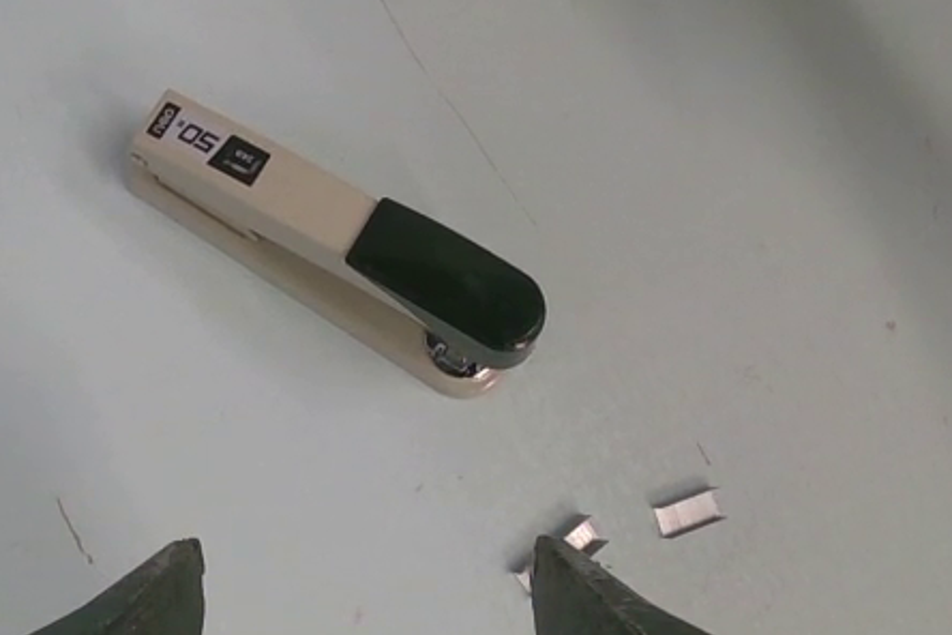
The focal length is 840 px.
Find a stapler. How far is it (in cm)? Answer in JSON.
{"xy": [384, 271], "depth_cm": 25.1}
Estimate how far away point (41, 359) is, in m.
0.28
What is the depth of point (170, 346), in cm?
29.2
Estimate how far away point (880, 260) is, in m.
0.35
